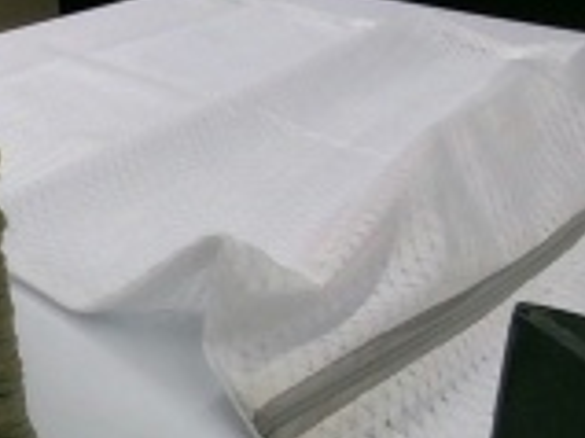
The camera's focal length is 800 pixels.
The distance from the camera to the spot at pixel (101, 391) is 24 cm.
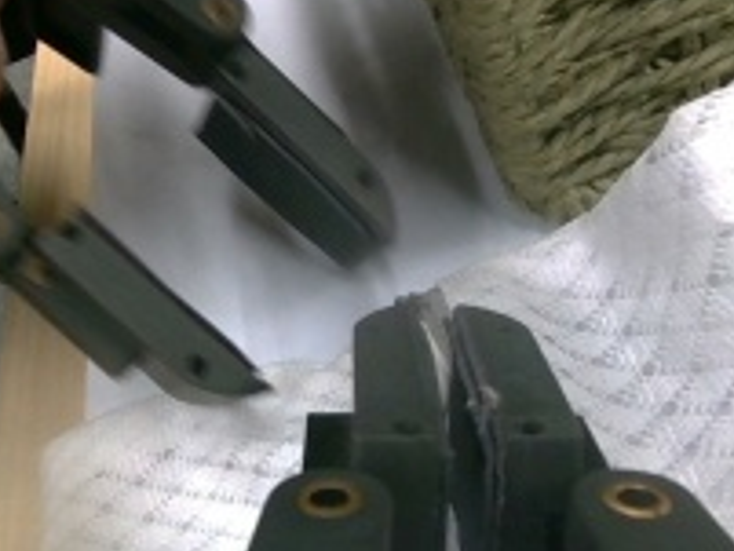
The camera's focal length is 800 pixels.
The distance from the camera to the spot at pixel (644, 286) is 12 cm.
